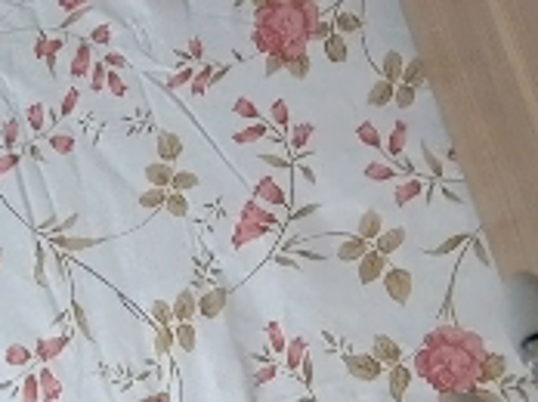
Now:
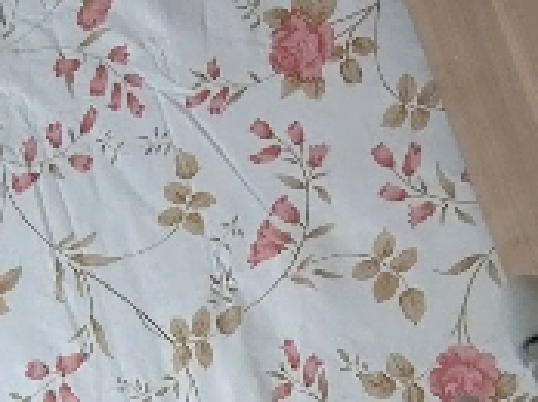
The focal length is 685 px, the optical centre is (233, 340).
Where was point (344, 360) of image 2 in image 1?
[329, 341]
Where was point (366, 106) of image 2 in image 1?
[351, 84]
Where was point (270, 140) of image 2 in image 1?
[254, 119]
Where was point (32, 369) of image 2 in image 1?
[12, 354]
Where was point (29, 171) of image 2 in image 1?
[9, 153]
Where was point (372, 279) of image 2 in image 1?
[357, 260]
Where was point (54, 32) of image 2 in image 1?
[35, 12]
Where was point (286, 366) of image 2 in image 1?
[270, 348]
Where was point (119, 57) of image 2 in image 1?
[100, 36]
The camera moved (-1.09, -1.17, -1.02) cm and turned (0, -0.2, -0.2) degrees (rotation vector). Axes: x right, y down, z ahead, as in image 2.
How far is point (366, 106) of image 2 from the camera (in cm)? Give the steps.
In image 1: (351, 84)
Lens distortion: small, but non-square pixels can throw off triangulation
Estimated depth ≈ 54.2 cm
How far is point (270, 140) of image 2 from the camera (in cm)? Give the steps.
In image 1: (254, 119)
Lens distortion: small, but non-square pixels can throw off triangulation
Estimated depth ≈ 55.4 cm
